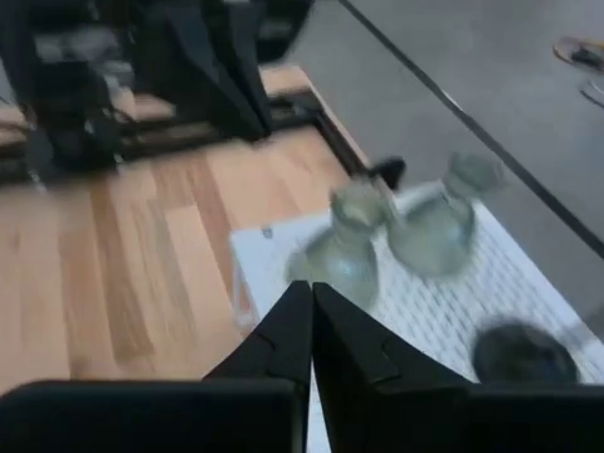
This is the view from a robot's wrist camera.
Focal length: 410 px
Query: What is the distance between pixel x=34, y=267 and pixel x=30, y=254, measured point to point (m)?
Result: 0.020 meters
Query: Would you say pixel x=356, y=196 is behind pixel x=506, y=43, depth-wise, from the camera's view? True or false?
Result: false
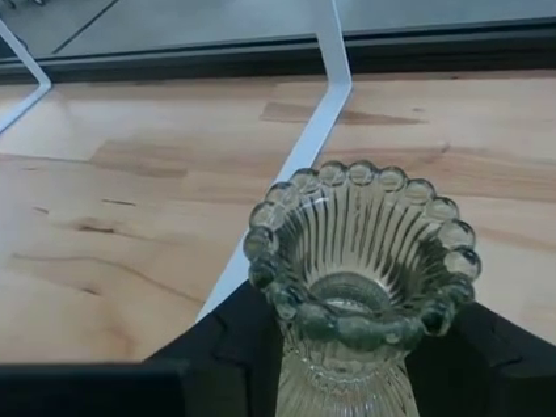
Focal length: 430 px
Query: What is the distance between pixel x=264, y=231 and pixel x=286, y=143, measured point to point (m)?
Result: 0.175 meters
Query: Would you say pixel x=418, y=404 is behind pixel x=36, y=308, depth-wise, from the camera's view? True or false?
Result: false
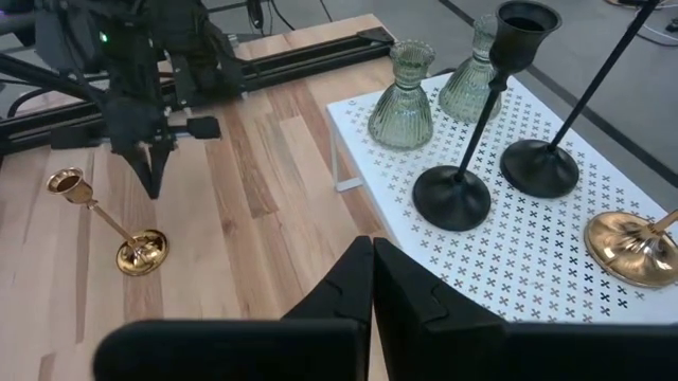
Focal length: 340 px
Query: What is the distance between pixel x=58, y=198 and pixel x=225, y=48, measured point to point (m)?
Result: 0.396 meters
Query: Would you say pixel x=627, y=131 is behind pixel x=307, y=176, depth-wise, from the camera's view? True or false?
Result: true
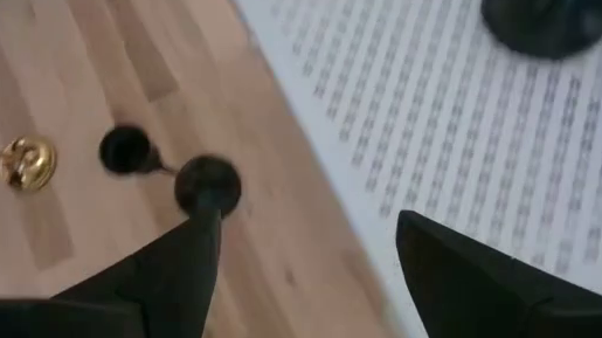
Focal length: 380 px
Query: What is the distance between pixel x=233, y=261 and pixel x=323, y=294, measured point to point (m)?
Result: 0.090 meters
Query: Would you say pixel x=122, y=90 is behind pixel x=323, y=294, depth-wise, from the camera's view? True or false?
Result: true
